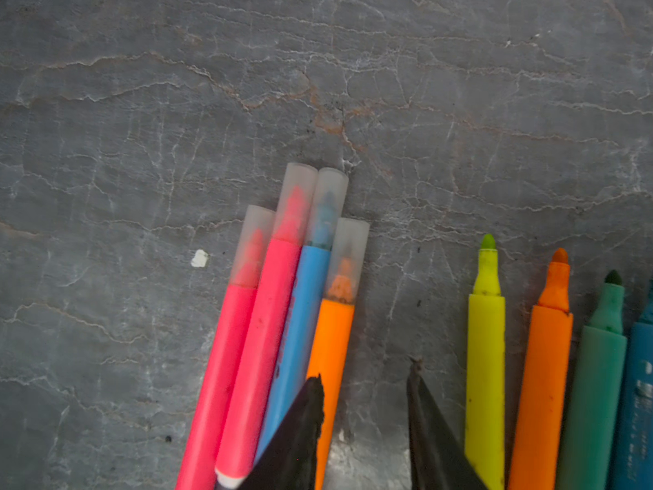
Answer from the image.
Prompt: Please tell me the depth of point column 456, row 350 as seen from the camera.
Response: 12.4 centimetres.

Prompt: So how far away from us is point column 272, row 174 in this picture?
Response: 14.9 centimetres.

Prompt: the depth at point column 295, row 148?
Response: 14.8 centimetres.

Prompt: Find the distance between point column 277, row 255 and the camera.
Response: 13.0 centimetres.

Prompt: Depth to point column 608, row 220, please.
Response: 11.7 centimetres.

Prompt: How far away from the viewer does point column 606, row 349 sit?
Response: 10.2 centimetres.

